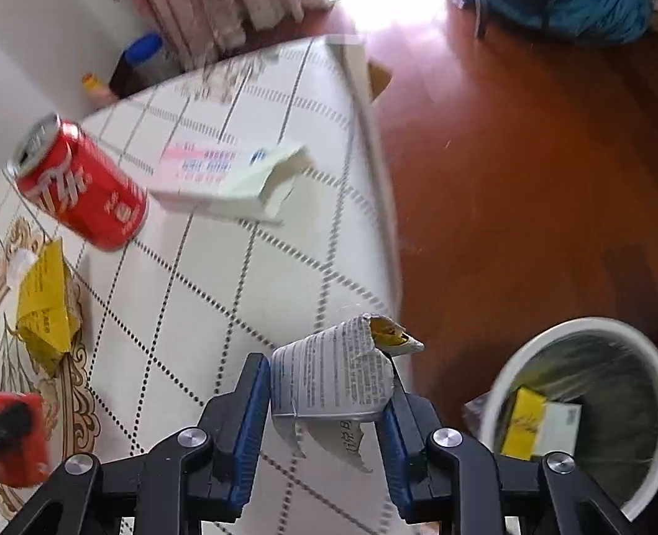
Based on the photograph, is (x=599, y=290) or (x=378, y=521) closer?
(x=378, y=521)

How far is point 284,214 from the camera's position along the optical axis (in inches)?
10.25

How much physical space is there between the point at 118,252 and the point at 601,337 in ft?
1.60

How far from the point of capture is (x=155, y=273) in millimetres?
264

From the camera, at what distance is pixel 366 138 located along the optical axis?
0.32 meters

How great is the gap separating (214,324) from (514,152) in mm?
752

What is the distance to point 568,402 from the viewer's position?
0.47m

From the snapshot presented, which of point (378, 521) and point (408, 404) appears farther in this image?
point (378, 521)

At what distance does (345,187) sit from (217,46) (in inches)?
42.98

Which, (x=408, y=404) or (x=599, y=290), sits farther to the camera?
(x=599, y=290)

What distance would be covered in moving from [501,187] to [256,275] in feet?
2.10

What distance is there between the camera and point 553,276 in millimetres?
630

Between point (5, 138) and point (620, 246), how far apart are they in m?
1.40

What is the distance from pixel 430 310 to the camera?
0.66 metres

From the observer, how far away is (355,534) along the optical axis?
0.17 m

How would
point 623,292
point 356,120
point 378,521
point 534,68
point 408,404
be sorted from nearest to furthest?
point 408,404 < point 378,521 < point 356,120 < point 623,292 < point 534,68

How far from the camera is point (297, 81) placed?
0.31 meters

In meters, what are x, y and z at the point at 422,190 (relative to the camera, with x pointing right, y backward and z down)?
(0.190, -0.751, -0.156)

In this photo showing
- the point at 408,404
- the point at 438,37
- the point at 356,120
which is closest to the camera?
the point at 408,404

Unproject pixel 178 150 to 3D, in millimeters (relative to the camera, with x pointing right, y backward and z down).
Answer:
(-112, -261, -87)

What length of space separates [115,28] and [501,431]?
1.64 m

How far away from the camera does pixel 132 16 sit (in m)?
1.04

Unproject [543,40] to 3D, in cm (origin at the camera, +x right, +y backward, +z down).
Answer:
(64.3, -85.6, -67.1)
